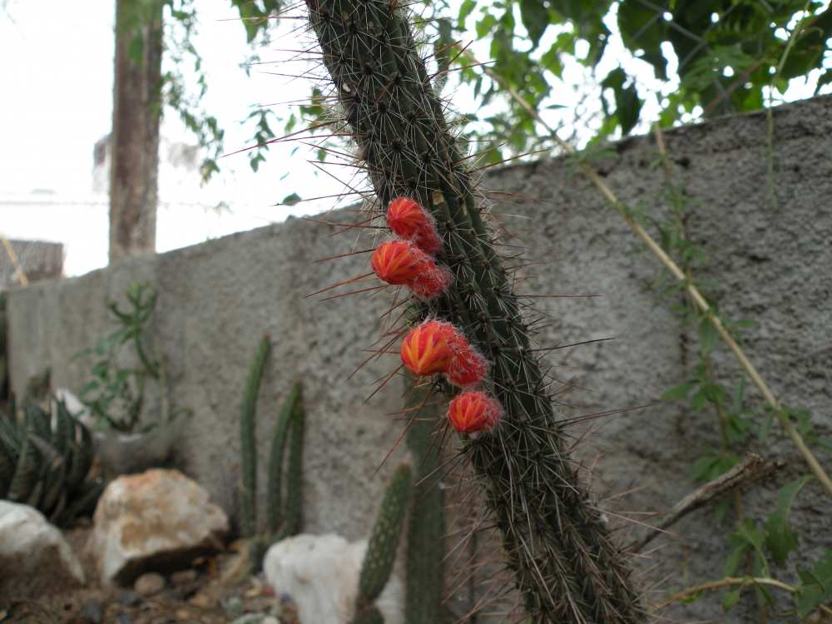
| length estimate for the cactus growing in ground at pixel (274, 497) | 13.6 inches. |
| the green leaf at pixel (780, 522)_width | 1.1 inches. |
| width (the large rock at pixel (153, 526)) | 8.7 inches. |
